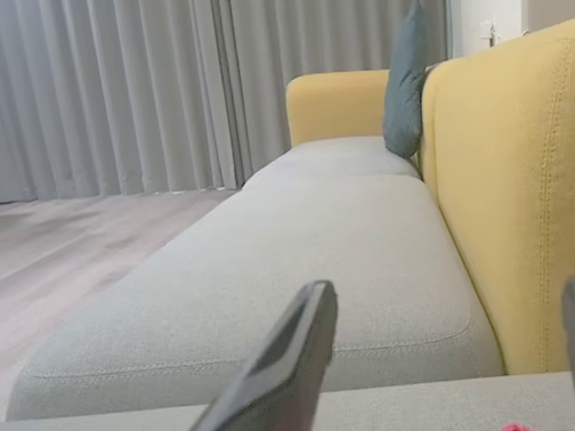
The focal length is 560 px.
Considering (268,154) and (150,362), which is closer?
(150,362)

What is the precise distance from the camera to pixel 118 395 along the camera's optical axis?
2.162 ft

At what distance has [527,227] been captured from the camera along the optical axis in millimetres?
536

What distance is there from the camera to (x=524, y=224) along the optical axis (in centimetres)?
53.9

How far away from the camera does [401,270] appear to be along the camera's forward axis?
30.90 inches

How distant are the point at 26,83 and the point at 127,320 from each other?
12.085 feet

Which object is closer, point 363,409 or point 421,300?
point 363,409

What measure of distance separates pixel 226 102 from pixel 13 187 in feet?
4.908

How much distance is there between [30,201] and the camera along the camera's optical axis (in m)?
4.202

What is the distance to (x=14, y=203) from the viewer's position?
422.2 cm

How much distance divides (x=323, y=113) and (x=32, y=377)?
2.411 metres

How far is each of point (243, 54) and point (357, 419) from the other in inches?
141.42

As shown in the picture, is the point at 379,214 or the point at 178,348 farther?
the point at 379,214

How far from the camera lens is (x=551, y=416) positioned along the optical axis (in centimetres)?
36.4

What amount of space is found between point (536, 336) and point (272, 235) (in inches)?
21.62

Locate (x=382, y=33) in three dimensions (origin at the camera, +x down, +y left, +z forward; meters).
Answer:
(-1.160, -0.601, 3.632)

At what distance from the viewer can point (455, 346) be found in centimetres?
62.0

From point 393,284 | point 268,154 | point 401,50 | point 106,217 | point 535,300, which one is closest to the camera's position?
point 535,300

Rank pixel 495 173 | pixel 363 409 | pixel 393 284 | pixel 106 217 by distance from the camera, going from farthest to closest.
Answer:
pixel 106 217
pixel 393 284
pixel 495 173
pixel 363 409

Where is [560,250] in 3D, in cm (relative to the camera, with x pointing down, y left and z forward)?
(3.3, -26.4, 51.0)

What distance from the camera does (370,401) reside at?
17.33 inches

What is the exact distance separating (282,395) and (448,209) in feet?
3.854

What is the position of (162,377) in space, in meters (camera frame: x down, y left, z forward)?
(0.178, 0.131, 0.656)
